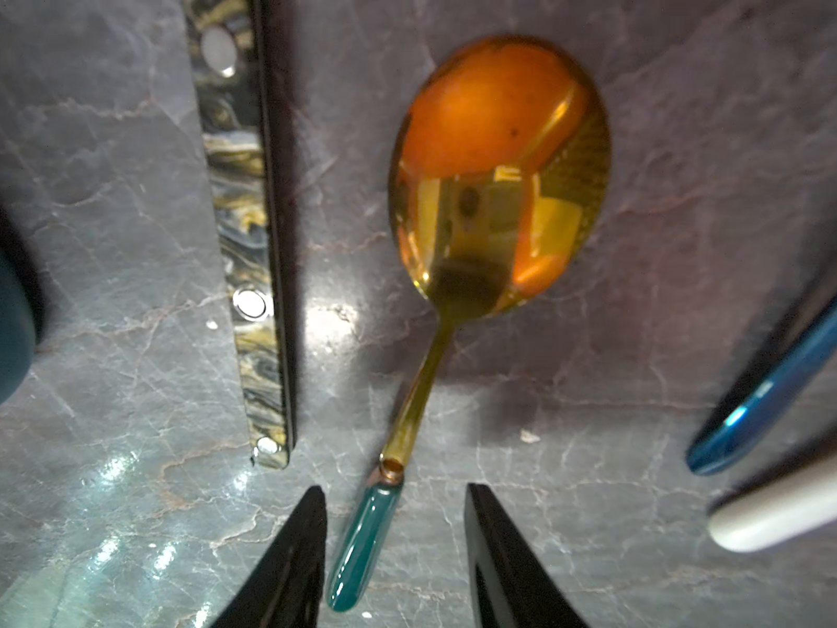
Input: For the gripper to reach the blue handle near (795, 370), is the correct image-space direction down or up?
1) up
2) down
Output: 1) up
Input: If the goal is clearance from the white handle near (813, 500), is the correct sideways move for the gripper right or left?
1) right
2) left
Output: 2) left
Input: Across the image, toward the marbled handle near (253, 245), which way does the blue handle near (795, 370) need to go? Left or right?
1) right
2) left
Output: 2) left
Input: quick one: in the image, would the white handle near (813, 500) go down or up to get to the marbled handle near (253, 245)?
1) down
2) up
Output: 2) up
